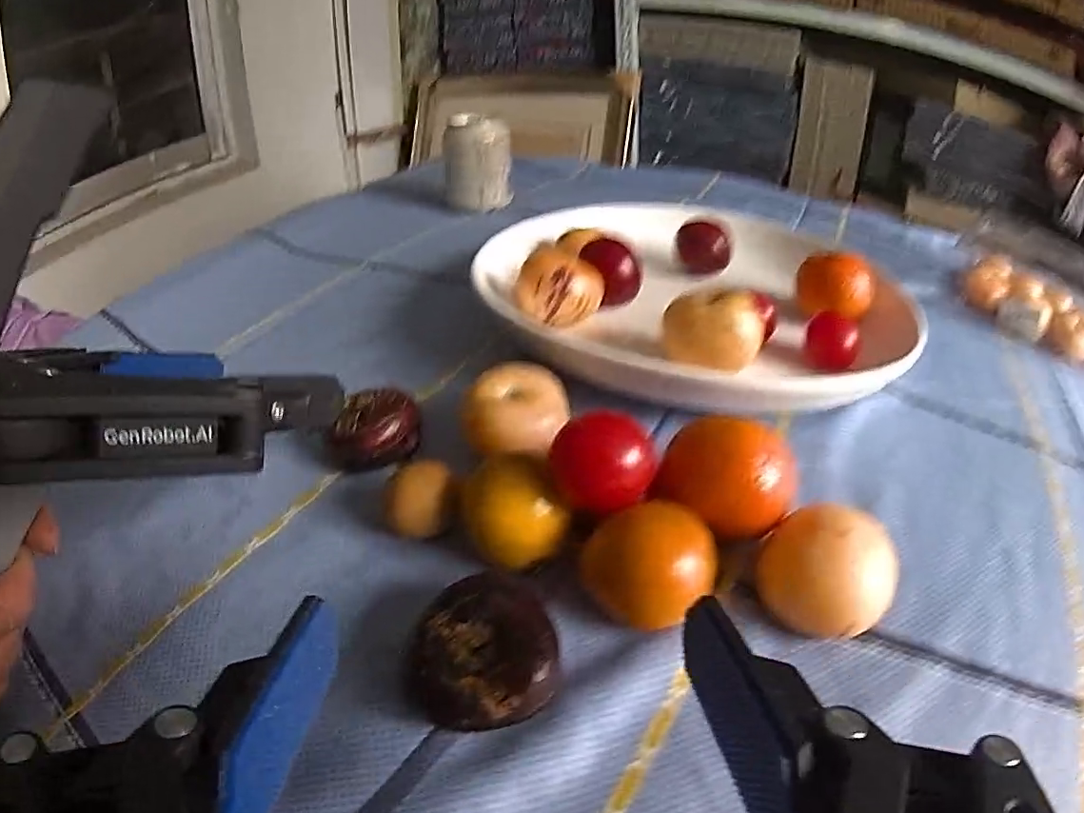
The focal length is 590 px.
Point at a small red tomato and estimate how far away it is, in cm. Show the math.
Pixel: (603, 460)
Endpoints: (553, 479), (652, 443)
Apparent span = sqrt((652 - 553)**2 + (479 - 443)**2) = 105 px
Real span ~ 3.1 cm
Depth = focal length * real span / apparent span = 590 * 3.1 / 105 = 17.4 cm
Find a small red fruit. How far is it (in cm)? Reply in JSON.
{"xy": [603, 253], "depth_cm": 30.4}
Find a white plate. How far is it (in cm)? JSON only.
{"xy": [588, 347], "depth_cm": 22.8}
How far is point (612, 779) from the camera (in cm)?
13.6
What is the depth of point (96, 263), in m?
0.981
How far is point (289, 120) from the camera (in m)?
1.253
